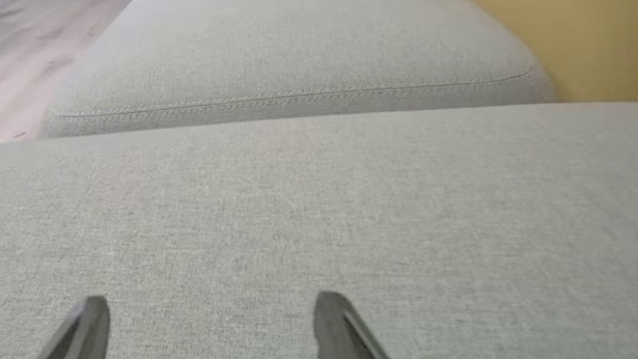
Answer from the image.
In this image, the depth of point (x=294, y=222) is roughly 24.4 centimeters.
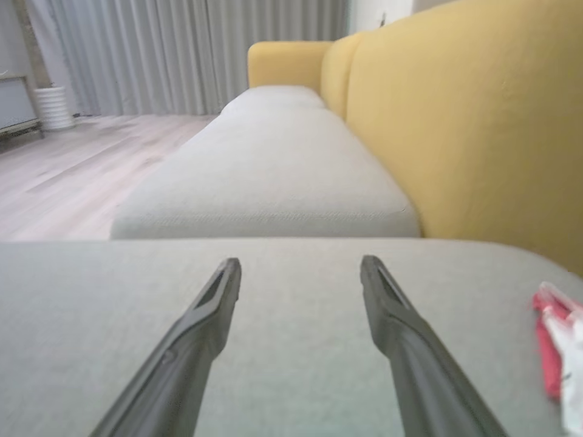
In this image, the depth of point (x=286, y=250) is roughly 33.5 centimeters.
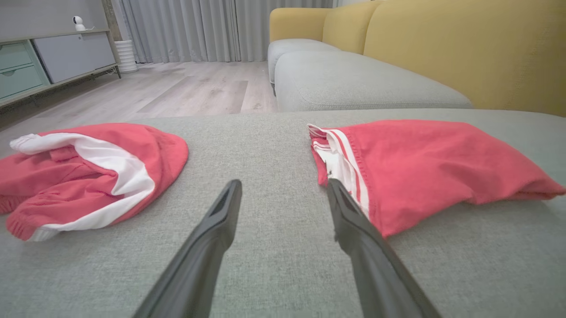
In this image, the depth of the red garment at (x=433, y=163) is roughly 18.5 centimeters.
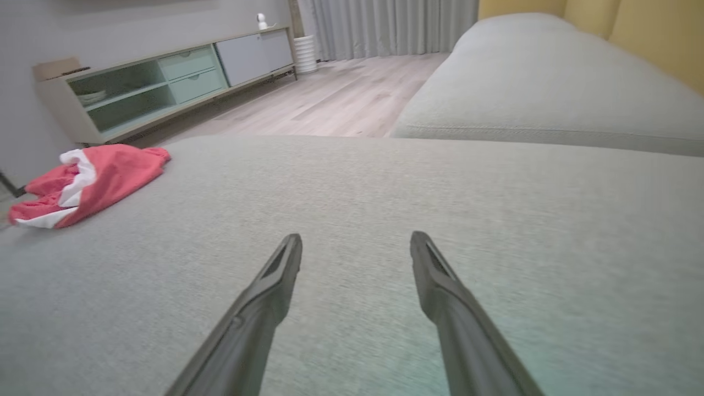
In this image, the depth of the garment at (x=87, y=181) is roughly 31.9 centimeters.
